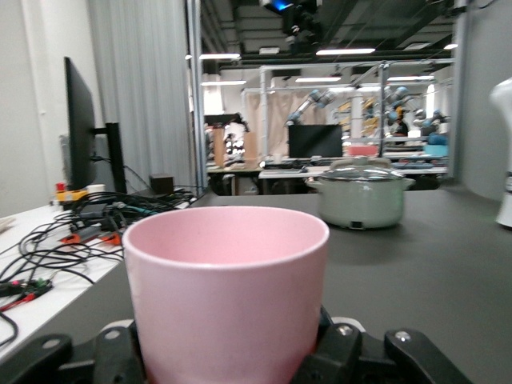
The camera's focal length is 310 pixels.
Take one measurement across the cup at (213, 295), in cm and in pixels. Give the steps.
Physical size ≈ 5.8 cm
Opposite edges: (131, 295), (321, 295)
Size in pixels = 321 - 131 = 190 px
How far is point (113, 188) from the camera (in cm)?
111.9
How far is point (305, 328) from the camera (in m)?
0.09
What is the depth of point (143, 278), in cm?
8.4
